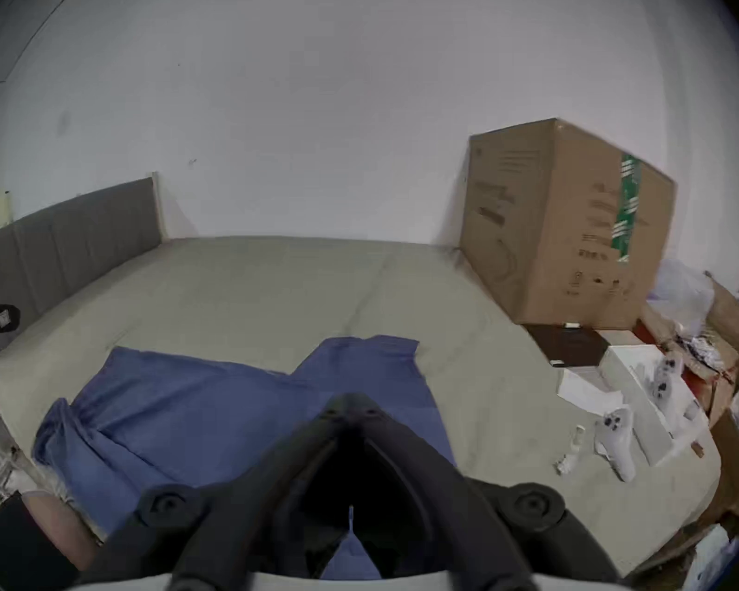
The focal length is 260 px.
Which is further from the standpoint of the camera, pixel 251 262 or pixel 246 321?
pixel 251 262

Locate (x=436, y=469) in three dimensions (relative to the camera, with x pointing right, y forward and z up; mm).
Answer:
(20, 63, -49)

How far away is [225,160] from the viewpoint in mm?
969

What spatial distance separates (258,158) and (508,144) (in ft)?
3.177

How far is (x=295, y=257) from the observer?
0.893m

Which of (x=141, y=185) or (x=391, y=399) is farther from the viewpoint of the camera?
(x=141, y=185)

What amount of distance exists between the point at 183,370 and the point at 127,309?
380mm

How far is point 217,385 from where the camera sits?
13.89 inches

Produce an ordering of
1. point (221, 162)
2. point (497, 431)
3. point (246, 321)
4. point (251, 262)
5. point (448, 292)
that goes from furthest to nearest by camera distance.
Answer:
point (221, 162), point (251, 262), point (448, 292), point (246, 321), point (497, 431)

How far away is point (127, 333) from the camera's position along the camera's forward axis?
0.432 m

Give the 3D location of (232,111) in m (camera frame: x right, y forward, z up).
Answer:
(-0.586, 0.863, 0.810)

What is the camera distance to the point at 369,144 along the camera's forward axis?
0.951 metres

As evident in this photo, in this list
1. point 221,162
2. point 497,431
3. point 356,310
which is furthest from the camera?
point 221,162

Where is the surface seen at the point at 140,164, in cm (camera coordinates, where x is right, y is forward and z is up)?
(-122.0, 93.2, 71.0)

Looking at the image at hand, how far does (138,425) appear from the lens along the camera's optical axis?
0.830 ft

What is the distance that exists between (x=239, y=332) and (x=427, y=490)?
52.6 centimetres

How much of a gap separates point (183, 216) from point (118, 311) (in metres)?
0.785

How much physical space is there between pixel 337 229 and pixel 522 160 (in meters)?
0.786

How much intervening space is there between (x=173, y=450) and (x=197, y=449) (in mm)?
38

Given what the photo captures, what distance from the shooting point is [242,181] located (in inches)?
40.09

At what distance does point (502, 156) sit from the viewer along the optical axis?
0.662 metres

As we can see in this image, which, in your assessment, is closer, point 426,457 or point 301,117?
point 426,457

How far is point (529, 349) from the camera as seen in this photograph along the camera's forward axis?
1.670 ft
